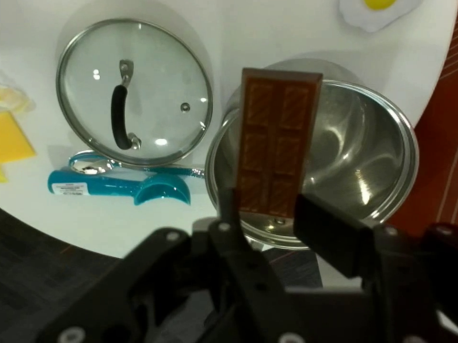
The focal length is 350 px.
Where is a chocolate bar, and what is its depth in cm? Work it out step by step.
Position in the image: (275, 138)
Edges: (269, 215), (283, 72)
Span in the image = √((283 - 269)² + (215 - 72)²) = 144 px
Physical span ≈ 6.9 cm
Distance from the camera = focal length · physical span / span in the image = 350 · 6.9 / 144 = 16.8 cm
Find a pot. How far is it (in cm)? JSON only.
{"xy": [376, 128], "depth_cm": 34.9}
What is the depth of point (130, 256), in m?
0.108
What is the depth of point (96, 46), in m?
0.357
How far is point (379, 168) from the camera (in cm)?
34.2
